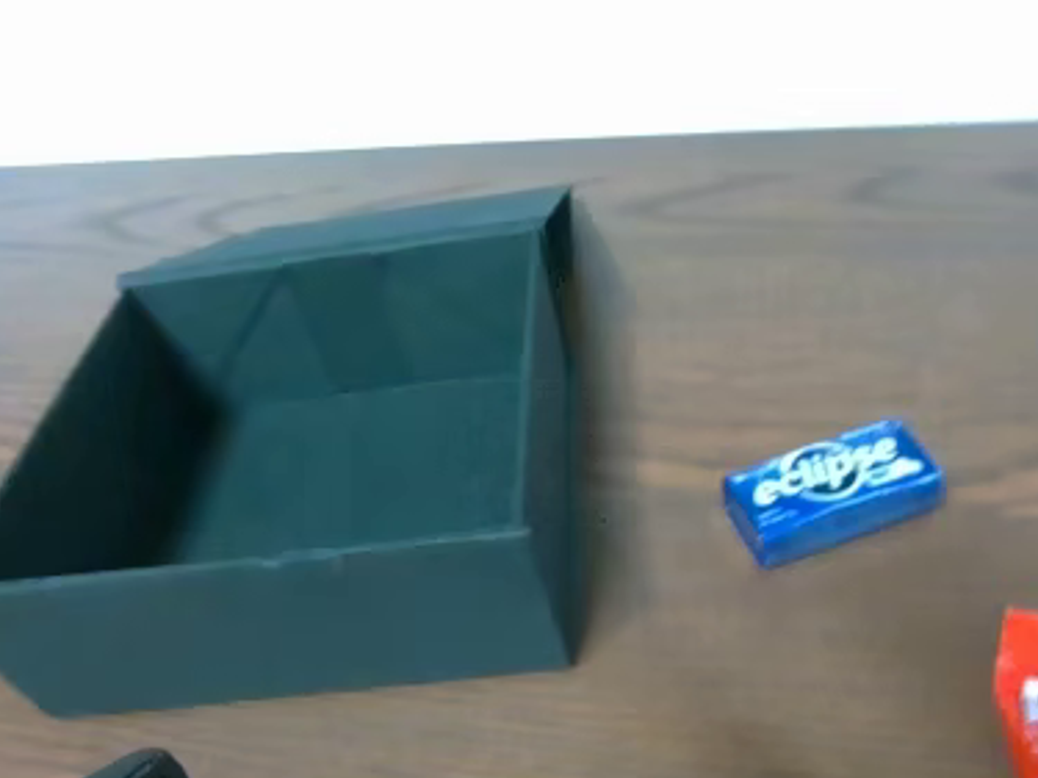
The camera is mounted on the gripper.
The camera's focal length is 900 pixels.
To grasp the blue packet seen at (862,480), what opening width is needed?
Answer: Around 39 millimetres
Tell me the distance from the camera to the blue packet seen at (862,480).
Answer: Around 344 millimetres
What's your best estimate of how long the blue packet seen at (862,480) is?
Answer: Around 79 millimetres
